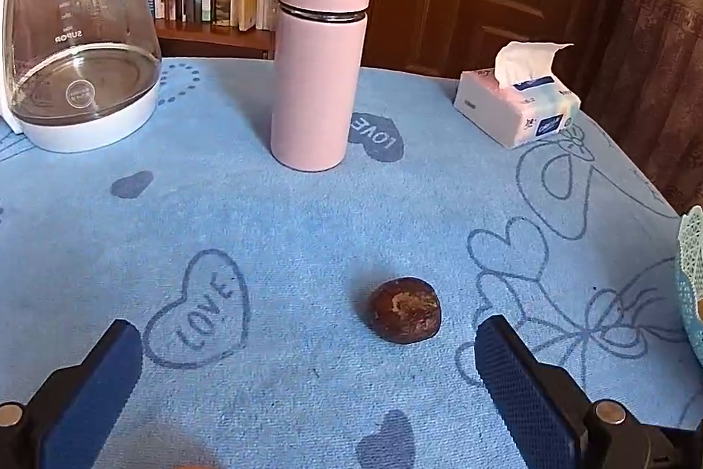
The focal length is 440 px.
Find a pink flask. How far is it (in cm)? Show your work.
Location: (319, 60)
Opposite edges: (274, 61), (359, 65)
Apparent size = √((359 − 274)² + (65 − 61)²) = 85 px
Actual size ≈ 6.1 cm
Depth = focal length × actual size ÷ apparent size = 440 × 6.1 ÷ 85 = 31.6 cm
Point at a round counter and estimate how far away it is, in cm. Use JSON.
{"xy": [241, 199], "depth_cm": 31.0}
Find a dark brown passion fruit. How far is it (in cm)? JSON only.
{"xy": [405, 308], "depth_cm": 23.1}
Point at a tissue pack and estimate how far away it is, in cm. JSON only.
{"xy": [518, 103], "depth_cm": 38.9}
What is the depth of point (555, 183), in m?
0.365
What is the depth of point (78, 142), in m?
0.325
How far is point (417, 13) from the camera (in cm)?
110.6
